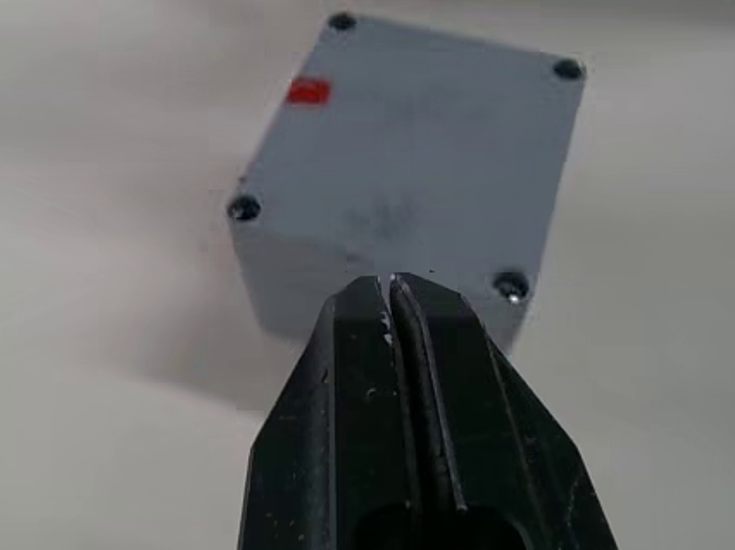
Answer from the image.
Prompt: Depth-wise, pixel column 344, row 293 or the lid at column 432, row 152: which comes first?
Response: Pixel column 344, row 293

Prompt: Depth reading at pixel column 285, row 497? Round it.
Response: 6 cm

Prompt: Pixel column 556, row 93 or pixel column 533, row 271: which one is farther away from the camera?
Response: Pixel column 556, row 93

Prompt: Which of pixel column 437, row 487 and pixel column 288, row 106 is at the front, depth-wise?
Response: Pixel column 437, row 487

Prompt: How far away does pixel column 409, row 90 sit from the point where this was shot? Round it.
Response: 17 cm

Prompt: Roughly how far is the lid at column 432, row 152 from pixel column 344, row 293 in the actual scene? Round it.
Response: 9 cm

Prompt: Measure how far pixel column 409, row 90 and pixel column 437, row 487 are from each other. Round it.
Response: 13 cm

